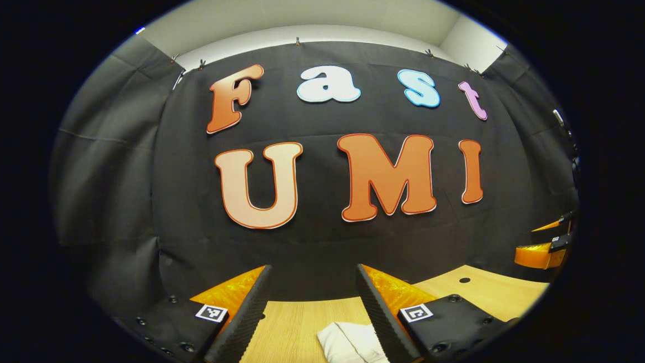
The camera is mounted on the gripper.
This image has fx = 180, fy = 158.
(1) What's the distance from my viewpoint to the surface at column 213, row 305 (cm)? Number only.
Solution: 6.0
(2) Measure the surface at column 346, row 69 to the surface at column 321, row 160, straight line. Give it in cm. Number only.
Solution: 45.8
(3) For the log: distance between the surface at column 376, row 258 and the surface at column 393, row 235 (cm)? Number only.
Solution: 11.1
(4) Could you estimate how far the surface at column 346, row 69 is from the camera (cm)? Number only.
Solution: 58.9
